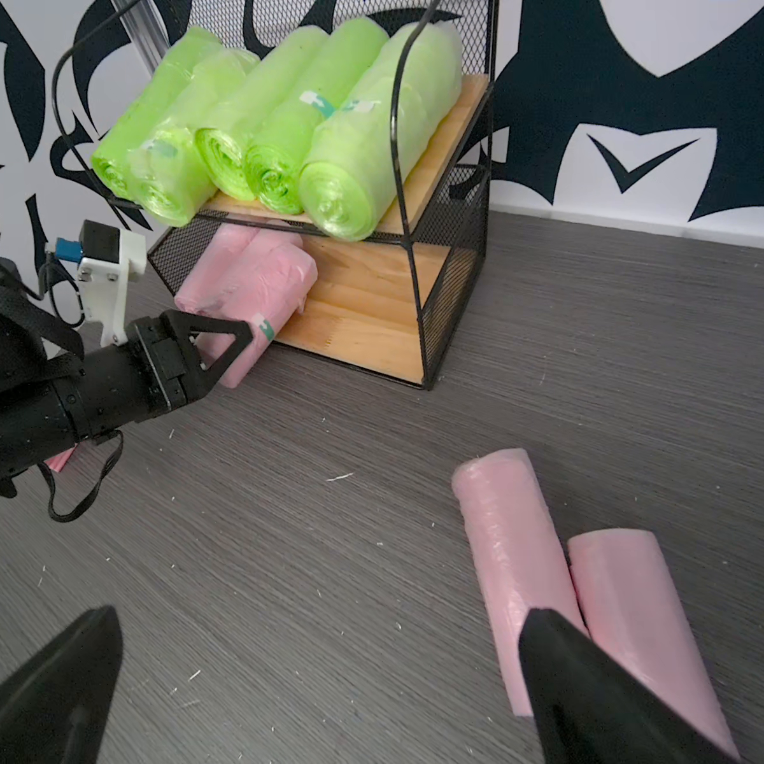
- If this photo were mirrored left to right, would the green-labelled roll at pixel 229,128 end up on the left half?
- No
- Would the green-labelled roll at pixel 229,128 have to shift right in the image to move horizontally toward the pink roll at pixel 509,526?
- Yes
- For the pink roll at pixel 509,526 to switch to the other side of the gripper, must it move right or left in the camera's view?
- Left
